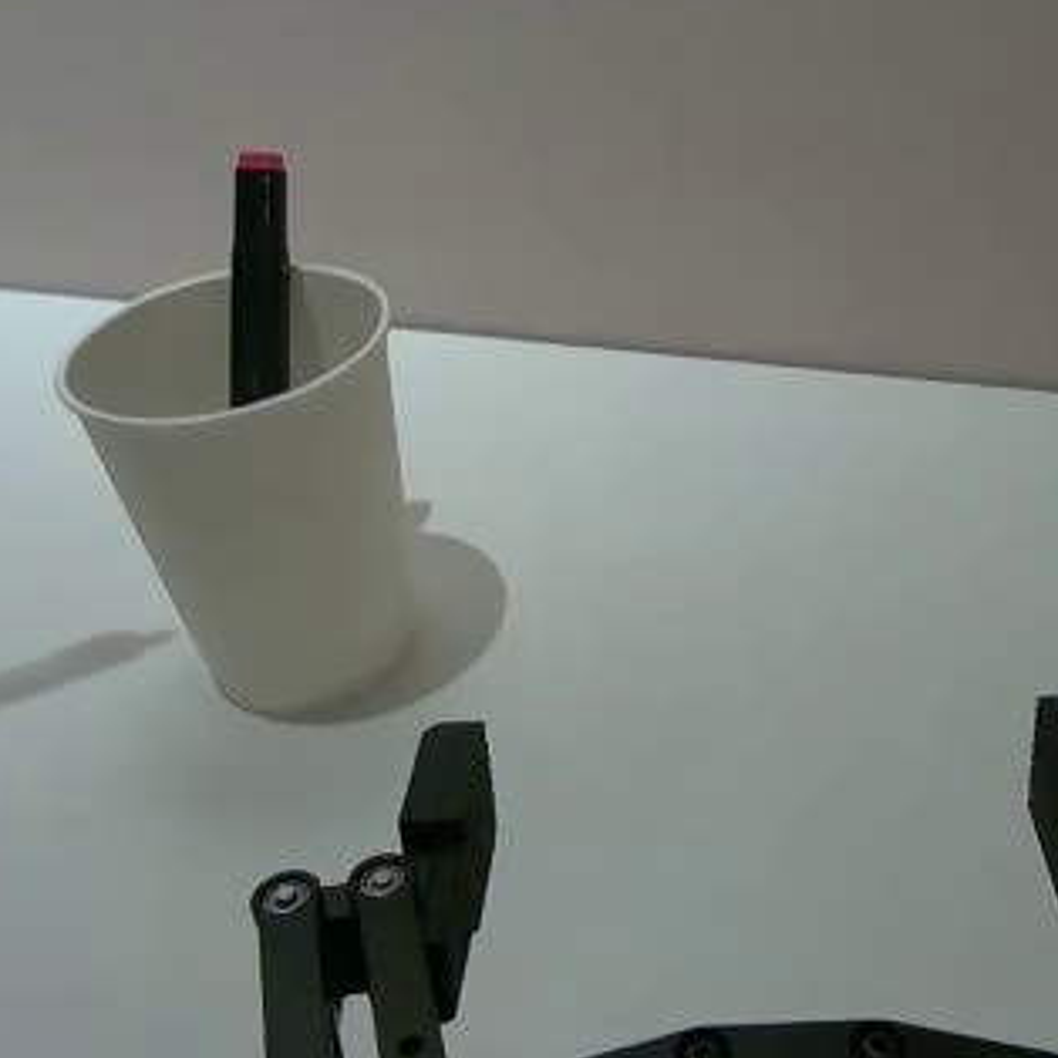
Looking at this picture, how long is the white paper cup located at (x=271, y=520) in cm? 13.2
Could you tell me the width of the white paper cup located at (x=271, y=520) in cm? 7.3
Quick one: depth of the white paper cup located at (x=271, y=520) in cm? 35.4
